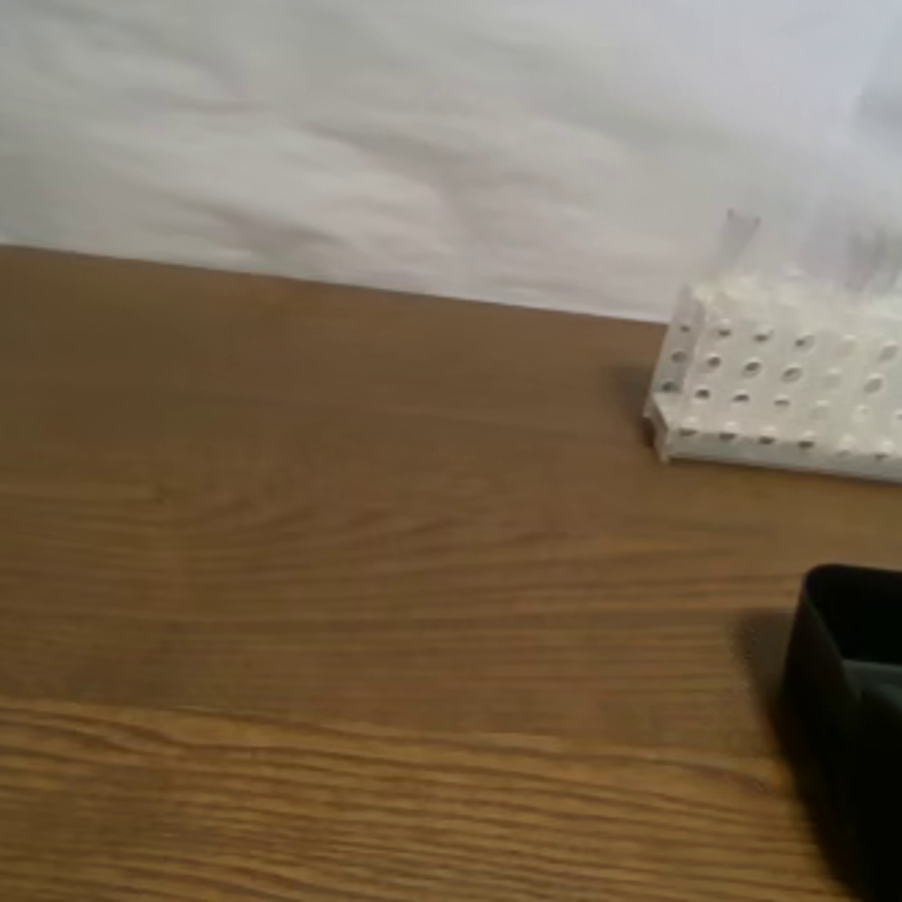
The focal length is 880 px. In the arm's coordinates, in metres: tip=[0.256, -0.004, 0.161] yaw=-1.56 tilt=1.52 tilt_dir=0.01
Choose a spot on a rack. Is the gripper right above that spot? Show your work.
Rack: pixel (835, 385)
Where the gripper would land: below the picture
Error right in the picture ≈ 0.229 m
Error up in the picture ≈ 0.349 m
Picture right, in the arm's axes = (cos(yaw), sin(yaw)) = (cos(-1.56), sin(-1.56)) = (0.011, -1.000)
Picture up, in the arm's axes = (-sin(yaw), cos(yaw)) = (1.000, 0.011)
Move = error right × picture right + error up × picture up = 0.229 × (0.011, -1.000) + 0.349 × (1.000, 0.011) = (0.352, -0.225) m
New position = tip + move = (0.256, -0.004) + (0.352, -0.225) = (0.608, -0.229) m
Length of the move = √(0.352² + (-0.225)²) = 0.418 m
Lined up (within 0.02 m)? 0.418 ≥ 0.02, so no
